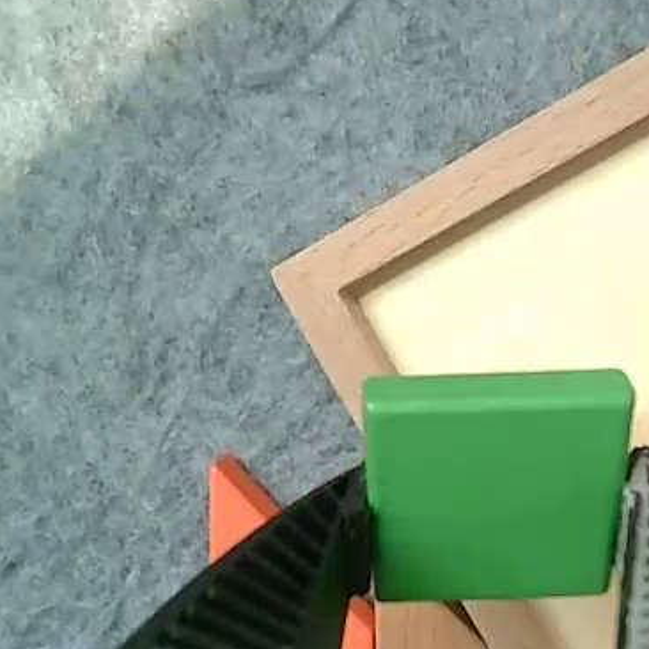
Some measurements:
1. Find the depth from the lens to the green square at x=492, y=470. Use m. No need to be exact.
0.12 m
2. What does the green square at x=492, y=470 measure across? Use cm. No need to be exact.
4 cm
